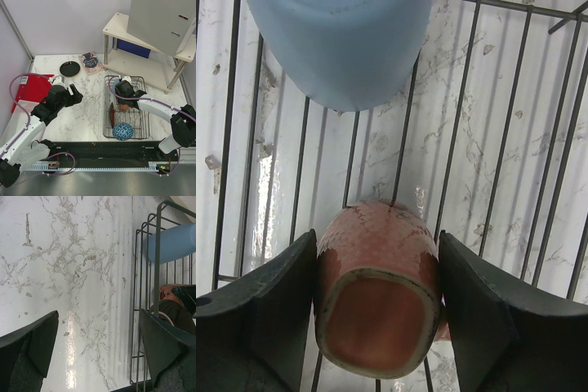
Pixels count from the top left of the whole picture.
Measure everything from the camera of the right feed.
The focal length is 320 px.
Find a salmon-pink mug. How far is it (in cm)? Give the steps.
Position in the image: (377, 278)
Opposite edges: (317, 289), (438, 289)
Apparent size = 438 − 317 = 121 px
Real size ≈ 4.6 cm
Depth = focal length × real size ÷ apparent size = 320 × 4.6 ÷ 121 = 12.2 cm
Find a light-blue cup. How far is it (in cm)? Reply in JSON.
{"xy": [340, 49], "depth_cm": 9.6}
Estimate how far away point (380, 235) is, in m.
0.135
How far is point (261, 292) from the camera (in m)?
0.081
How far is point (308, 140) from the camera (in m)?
0.213
